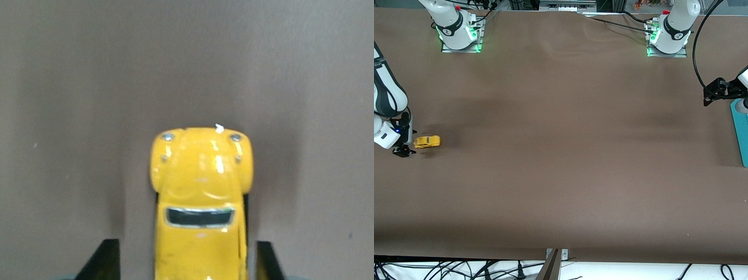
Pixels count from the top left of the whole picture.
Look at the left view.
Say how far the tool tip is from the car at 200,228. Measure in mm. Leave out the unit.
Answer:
35
